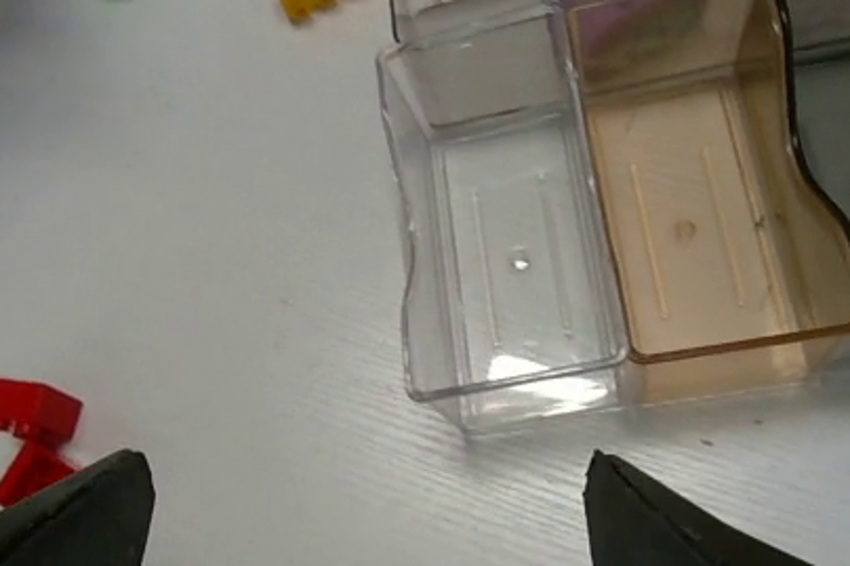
Q1. Pushed sideways the long way to the frame's border, which border does the red lego located at [34, 411] hit, right or left?
A1. right

Q2. Would turning the camera left reduce the error in centring the red lego located at [34, 411]?
A2. yes

